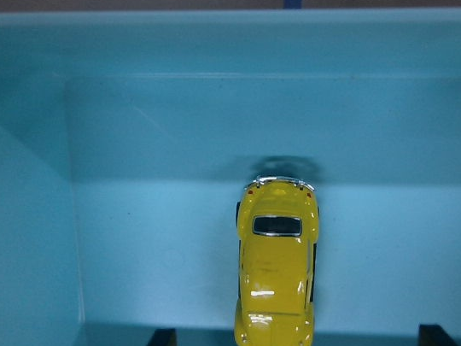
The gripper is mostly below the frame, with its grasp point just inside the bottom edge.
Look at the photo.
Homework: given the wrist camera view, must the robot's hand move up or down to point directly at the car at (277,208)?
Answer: Up.
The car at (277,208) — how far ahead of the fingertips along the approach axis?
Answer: 54mm.
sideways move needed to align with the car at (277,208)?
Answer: Left by 6mm.
